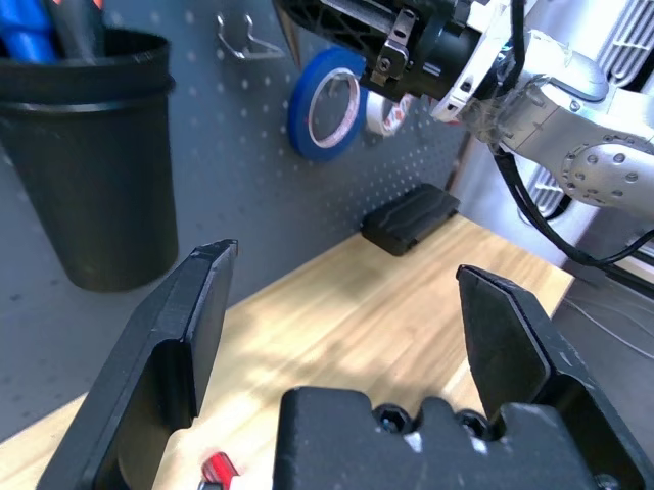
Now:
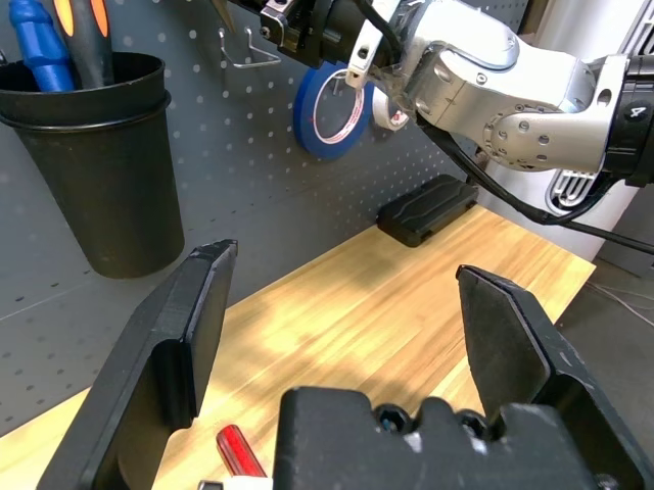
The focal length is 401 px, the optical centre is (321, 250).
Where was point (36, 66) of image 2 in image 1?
[10, 36]
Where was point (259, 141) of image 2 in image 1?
[251, 141]
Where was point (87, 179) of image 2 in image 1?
[74, 173]
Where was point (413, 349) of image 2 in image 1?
[406, 363]
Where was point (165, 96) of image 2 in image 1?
[168, 80]
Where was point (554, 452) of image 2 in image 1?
on the gripper
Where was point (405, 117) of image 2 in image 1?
[395, 123]
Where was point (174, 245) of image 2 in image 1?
[167, 253]
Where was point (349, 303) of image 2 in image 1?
[338, 315]
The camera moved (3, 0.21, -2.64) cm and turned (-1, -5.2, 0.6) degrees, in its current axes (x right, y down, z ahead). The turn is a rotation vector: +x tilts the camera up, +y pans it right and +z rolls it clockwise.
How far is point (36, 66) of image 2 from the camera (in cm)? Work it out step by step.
In image 1: (10, 36)
Lens distortion: small
Corrected for the turn = (10, 36) rotated by (1, 5.2, -0.6) degrees = (60, 44)
Shift in x = 60 - 36 = 24 px
Pixels from centre = 60 - 321 = -261 px
Depth = (focal length × move right - pixels from centre × move ahead) / shift = (401 × 3 - (-261) × (-2.64)) / 24 = (1203 - 689.04) / 24 = 513.96 / 24 = 21.4 cm
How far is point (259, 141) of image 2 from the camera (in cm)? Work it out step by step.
In image 1: (251, 141)
Lens distortion: small
Corrected for the turn = (251, 141) rotated by (1, 5.2, -0.6) degrees = (287, 135)
Shift in x = 287 - 259 = 28 px
Pixels from centre = 287 - 321 = -34 px
Depth = (focal length × move right - pixels from centre × move ahead) / shift = (401 × 3 - (-34) × (-2.64)) / 28 = (1203 - 89.76) / 28 = 1113.24 / 28 = 39.8 cm
